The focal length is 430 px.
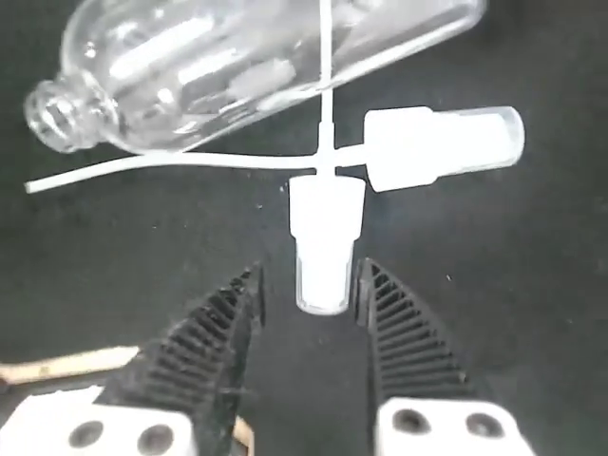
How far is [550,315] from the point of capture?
167 millimetres

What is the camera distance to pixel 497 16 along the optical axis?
124 millimetres

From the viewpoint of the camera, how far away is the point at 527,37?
12.6cm

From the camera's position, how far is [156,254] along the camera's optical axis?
0.520 ft

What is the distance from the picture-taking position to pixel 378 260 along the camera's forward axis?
157 millimetres

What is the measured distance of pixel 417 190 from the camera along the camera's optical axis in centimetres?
14.6

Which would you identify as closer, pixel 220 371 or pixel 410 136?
pixel 220 371

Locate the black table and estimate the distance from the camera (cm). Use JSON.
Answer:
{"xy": [532, 286], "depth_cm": 16.1}

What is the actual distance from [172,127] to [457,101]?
0.09 meters

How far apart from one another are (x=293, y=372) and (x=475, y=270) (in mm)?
83

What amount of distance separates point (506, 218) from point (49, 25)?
0.520ft

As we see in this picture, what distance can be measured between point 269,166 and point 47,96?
0.07 meters

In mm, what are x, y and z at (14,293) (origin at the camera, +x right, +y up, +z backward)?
(-109, -27, -166)

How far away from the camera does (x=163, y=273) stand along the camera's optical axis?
0.530 ft

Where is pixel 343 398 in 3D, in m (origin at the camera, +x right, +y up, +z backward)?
(0.019, -0.075, -0.185)

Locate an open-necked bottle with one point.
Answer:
(238, 57)

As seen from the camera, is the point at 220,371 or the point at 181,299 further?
the point at 181,299

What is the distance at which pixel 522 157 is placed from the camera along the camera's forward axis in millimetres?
141
